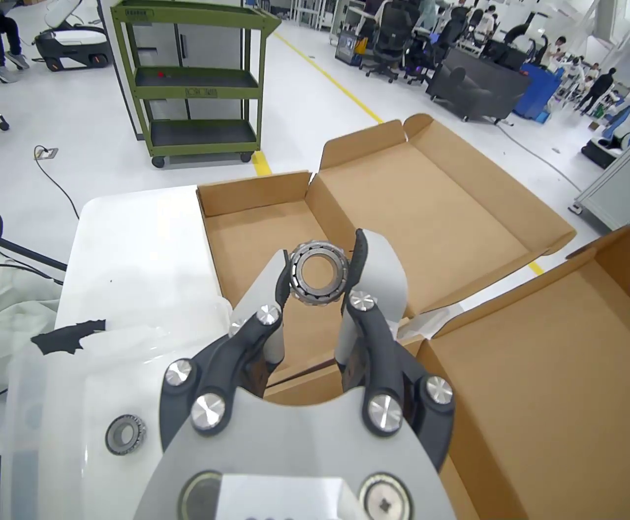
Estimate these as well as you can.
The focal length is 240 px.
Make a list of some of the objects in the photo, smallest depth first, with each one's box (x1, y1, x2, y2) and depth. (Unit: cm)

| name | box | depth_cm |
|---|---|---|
| black tape piece | [275, 250, 291, 310] | 10.6 |
| black tape piece | [31, 320, 106, 355] | 20.4 |
| open cardboard box | [198, 114, 575, 384] | 35.0 |
| gray cabinet | [132, 23, 189, 120] | 112.9 |
| gray cabinet | [177, 24, 242, 119] | 119.7 |
| green tool cart | [111, 0, 280, 167] | 120.5 |
| black office chair | [463, 9, 484, 39] | 215.8 |
| black office chair | [359, 0, 420, 83] | 233.6 |
| black office chair | [405, 14, 467, 85] | 264.2 |

